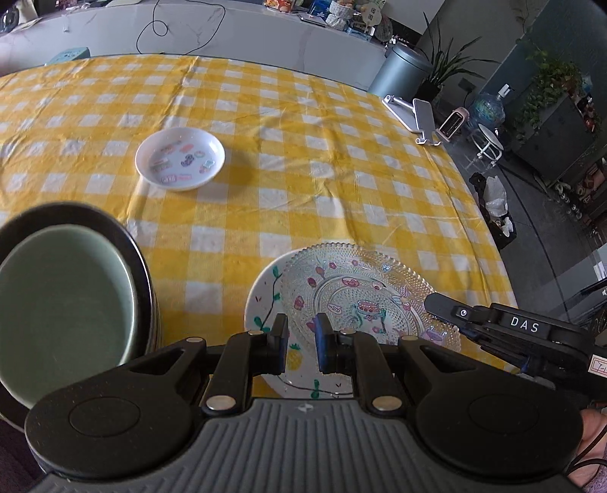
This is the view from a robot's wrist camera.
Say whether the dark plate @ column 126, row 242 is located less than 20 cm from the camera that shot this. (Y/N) Y.
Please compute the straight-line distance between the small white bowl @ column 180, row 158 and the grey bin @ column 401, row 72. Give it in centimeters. 142.8 cm.
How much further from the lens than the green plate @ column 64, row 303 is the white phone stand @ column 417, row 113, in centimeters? 34.7 cm.
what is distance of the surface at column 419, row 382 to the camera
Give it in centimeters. 7.2 cm.
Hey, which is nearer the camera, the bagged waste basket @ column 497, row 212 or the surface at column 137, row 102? The surface at column 137, row 102.
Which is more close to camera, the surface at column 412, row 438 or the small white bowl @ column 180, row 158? The surface at column 412, row 438.
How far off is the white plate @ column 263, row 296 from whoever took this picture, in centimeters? 22.4 cm.
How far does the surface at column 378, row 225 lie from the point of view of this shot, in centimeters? 33.1 cm.
